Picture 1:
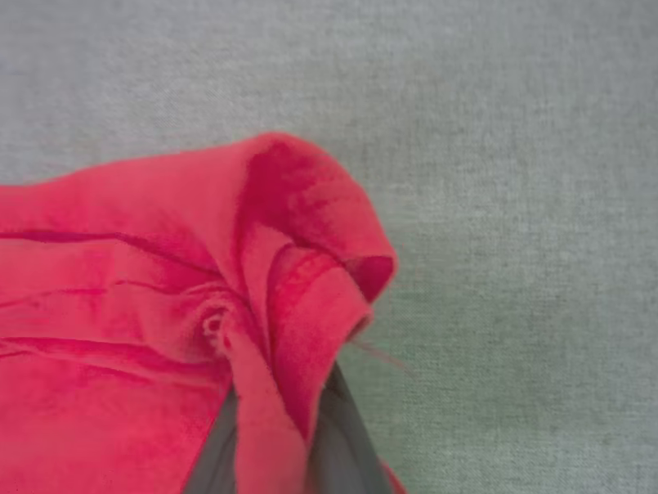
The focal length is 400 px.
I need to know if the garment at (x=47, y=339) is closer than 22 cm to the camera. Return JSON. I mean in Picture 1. {"result": true}
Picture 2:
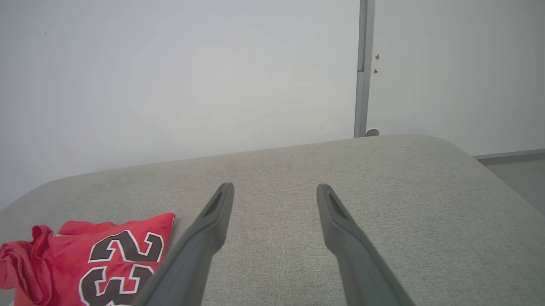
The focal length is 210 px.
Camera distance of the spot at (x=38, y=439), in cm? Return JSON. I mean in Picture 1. {"result_cm": 13.7}
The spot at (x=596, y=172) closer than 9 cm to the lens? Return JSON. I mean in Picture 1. {"result": false}
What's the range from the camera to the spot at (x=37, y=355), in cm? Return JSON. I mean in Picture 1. {"result_cm": 14.3}
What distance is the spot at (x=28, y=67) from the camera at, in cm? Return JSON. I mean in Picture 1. {"result_cm": 16.9}
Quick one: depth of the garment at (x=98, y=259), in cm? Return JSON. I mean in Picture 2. {"result_cm": 22.6}
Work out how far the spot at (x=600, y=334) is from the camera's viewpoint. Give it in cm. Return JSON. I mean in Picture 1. {"result_cm": 15.1}
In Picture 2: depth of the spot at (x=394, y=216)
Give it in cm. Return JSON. {"result_cm": 27.0}
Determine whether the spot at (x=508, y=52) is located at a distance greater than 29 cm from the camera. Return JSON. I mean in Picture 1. {"result": false}
